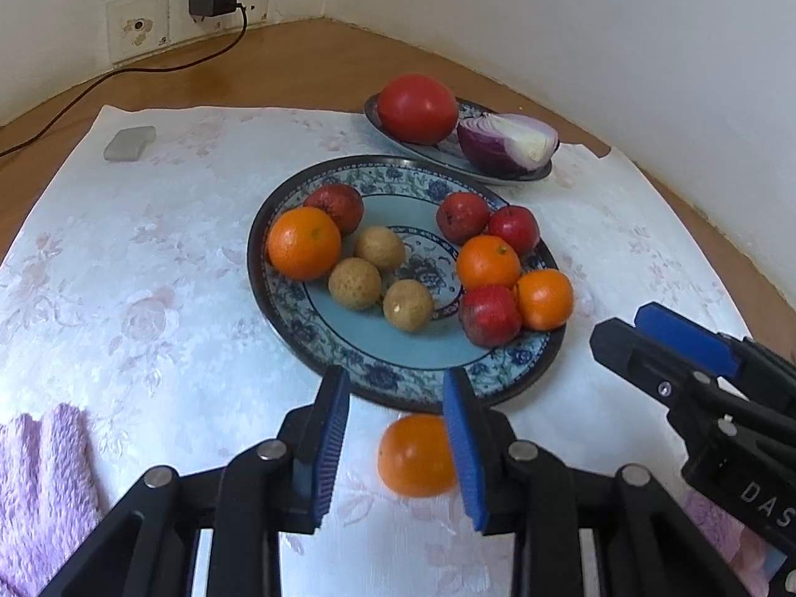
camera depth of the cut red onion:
249mm.
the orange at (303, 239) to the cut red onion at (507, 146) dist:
166mm.
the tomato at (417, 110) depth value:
271mm.
